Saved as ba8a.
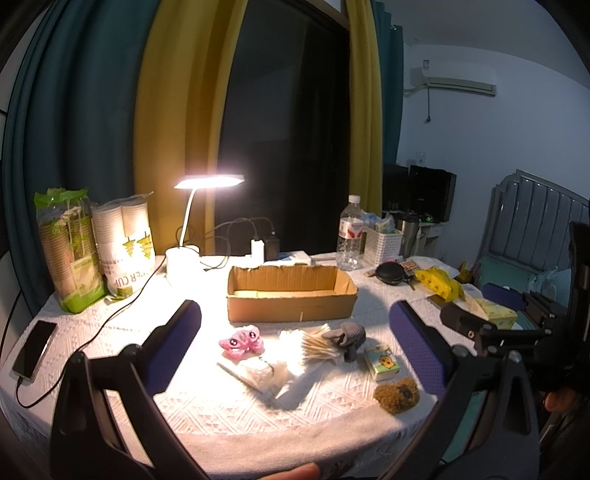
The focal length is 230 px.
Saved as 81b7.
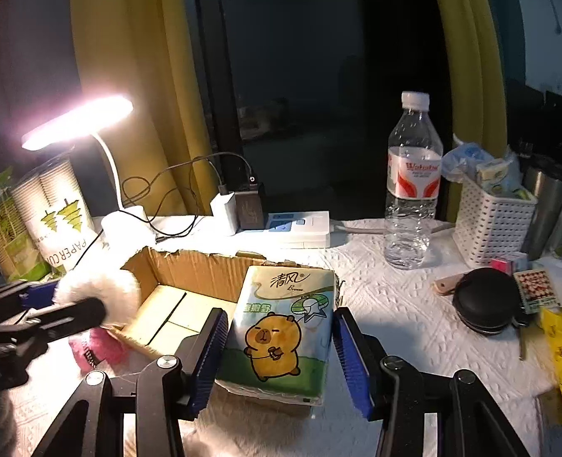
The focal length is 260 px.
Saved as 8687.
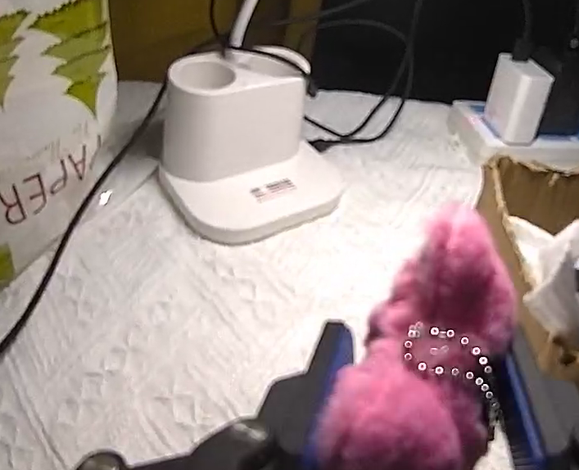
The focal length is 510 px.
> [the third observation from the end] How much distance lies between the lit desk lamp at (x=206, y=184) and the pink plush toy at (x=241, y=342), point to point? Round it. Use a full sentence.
The distance of the lit desk lamp at (x=206, y=184) from the pink plush toy at (x=241, y=342) is about 30 centimeters.
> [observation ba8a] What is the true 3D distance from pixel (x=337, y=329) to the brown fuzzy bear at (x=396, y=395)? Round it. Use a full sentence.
In the real scene, pixel (x=337, y=329) and the brown fuzzy bear at (x=396, y=395) are separated by 15 centimeters, point to point.
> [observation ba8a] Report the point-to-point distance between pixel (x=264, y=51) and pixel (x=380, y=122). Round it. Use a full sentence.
The segment joining pixel (x=264, y=51) and pixel (x=380, y=122) has a length of 75 centimeters.
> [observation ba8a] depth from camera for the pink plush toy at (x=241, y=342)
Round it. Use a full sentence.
Relative to the camera, the pink plush toy at (x=241, y=342) sits at a depth of 33 centimeters.
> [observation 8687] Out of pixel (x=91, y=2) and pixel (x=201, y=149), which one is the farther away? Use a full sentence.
Seen from the camera, of pixel (x=91, y=2) and pixel (x=201, y=149) the further one is pixel (x=201, y=149).
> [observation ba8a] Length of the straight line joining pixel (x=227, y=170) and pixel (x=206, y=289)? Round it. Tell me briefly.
The distance of pixel (x=227, y=170) from pixel (x=206, y=289) is about 58 centimeters.
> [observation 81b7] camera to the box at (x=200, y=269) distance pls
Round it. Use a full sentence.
The box at (x=200, y=269) has a depth from the camera of 30 centimeters.
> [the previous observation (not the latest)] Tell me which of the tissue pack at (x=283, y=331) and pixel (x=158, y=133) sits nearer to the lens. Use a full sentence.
The nearer to the camera, of the tissue pack at (x=283, y=331) and pixel (x=158, y=133), is the tissue pack at (x=283, y=331).
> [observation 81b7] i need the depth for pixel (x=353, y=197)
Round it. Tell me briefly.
The camera sees pixel (x=353, y=197) at a depth of 84 centimeters.
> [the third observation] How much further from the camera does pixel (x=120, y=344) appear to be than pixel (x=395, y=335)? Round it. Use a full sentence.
Pixel (x=120, y=344) sits deeper in the scene than pixel (x=395, y=335), by 12 centimeters.
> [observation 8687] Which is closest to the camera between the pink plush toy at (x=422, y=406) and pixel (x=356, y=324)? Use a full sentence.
Of the pink plush toy at (x=422, y=406) and pixel (x=356, y=324), the shallower in depth is the pink plush toy at (x=422, y=406).
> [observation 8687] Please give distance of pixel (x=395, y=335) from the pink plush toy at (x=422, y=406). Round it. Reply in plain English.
Straight-line distance, pixel (x=395, y=335) to the pink plush toy at (x=422, y=406): 2 centimeters.
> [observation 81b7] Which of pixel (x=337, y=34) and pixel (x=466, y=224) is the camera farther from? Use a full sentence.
Of pixel (x=337, y=34) and pixel (x=466, y=224), the more distant from the viewpoint is pixel (x=337, y=34).
